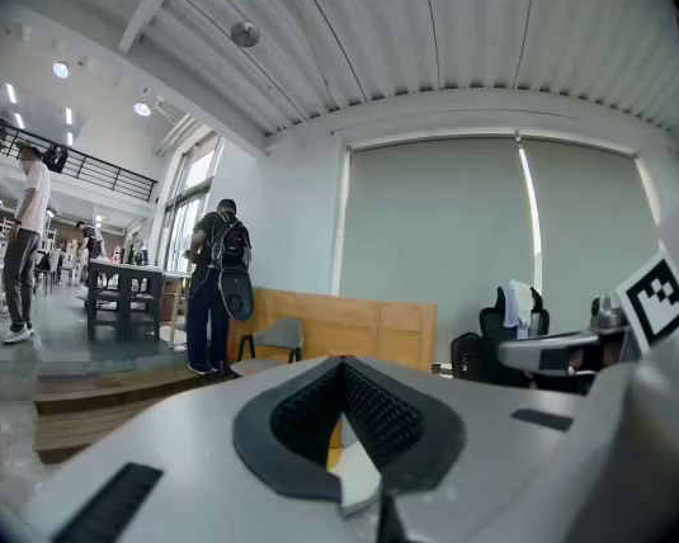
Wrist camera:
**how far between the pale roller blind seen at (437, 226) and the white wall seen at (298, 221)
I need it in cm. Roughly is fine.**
126 centimeters

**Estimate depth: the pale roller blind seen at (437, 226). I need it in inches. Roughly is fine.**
58 inches

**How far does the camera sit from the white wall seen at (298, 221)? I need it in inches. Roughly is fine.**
71 inches

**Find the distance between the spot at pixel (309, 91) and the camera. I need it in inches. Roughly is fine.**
54 inches

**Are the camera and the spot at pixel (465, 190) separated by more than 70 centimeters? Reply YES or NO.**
YES

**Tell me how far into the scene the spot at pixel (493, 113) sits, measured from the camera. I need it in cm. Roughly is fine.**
108 centimeters

